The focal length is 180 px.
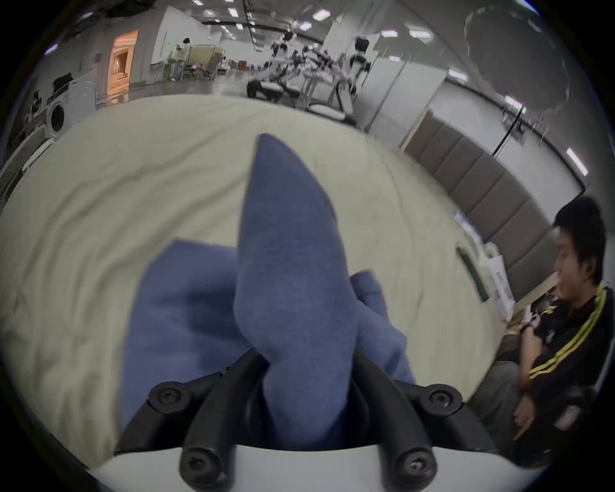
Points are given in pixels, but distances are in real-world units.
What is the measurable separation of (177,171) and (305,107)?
2489mm

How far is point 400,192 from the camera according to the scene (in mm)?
454

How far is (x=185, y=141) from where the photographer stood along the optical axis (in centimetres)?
24.4

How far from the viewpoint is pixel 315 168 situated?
335 mm

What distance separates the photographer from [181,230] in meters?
0.15

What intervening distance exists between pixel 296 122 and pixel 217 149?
389mm

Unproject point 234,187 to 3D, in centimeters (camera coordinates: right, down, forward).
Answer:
(-9.5, -7.7, 21.6)

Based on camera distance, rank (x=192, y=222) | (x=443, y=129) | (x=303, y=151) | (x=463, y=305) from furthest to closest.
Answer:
(x=443, y=129)
(x=303, y=151)
(x=463, y=305)
(x=192, y=222)

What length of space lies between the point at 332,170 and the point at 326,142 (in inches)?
7.68

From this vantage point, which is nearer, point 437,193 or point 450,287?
point 450,287

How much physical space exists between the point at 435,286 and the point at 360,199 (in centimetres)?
20.9

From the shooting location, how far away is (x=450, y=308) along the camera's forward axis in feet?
0.80

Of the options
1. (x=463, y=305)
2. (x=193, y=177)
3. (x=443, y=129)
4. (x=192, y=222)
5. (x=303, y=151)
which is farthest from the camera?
(x=443, y=129)

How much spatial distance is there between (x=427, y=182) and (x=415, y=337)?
857 mm

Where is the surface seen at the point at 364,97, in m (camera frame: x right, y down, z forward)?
(1.133, -3.019, 2.742)

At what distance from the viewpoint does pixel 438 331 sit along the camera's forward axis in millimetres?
203

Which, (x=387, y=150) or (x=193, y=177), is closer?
(x=193, y=177)

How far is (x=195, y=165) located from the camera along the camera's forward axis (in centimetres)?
21.5

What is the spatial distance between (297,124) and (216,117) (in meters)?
0.26

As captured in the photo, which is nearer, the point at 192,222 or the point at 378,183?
the point at 192,222

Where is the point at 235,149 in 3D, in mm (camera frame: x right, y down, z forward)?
(-128, -174, 279)

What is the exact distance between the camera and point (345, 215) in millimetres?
270

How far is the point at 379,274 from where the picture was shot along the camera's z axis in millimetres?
223
